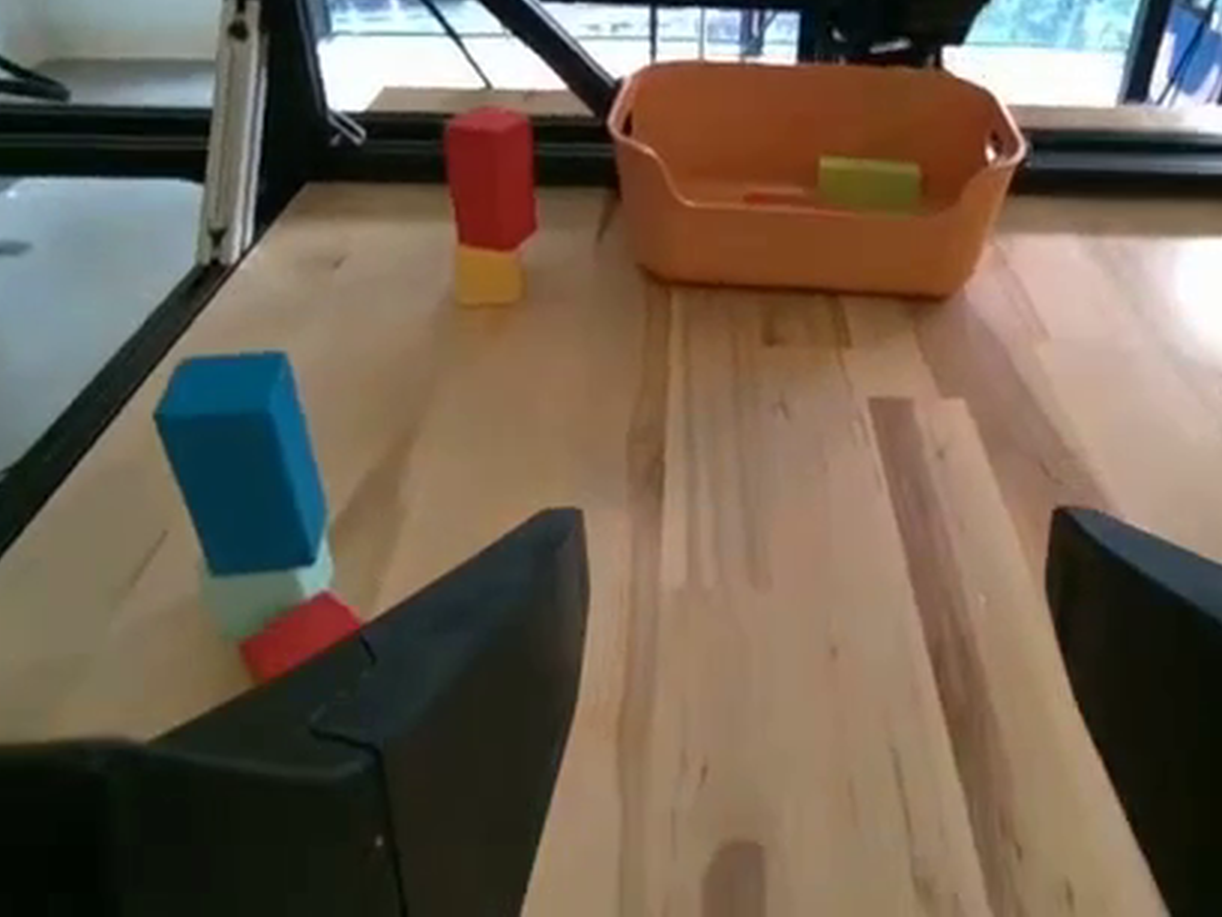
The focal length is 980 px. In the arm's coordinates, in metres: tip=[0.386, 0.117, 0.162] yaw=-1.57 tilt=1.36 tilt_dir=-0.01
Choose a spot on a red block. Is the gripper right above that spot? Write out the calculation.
Red block: pixel (489, 136)
Spot straight below the gripper: below the picture
Error right in the picture ≈ -0.123 m
Error up in the picture ≈ 0.350 m
Picture right, in the arm's axes = (cos(yaw), sin(yaw)) = (cos(-1.57), sin(-1.57)) = (0.001, -1.000)
Picture up, in the arm's axes = (-sin(yaw), cos(yaw)) = (1.000, 0.001)
Move = error right × picture right + error up × picture up = -0.123 × (0.001, -1.000) + 0.350 × (1.000, 0.001) = (0.350, 0.123) m
Goal = tip + move = (0.386, 0.117) + (0.350, 0.123) = (0.736, 0.240) m
Length of the move = √(0.350² + 0.123²) = 0.371 m
Lined up (within 0.02 m)? 0.371 ≥ 0.02, so no
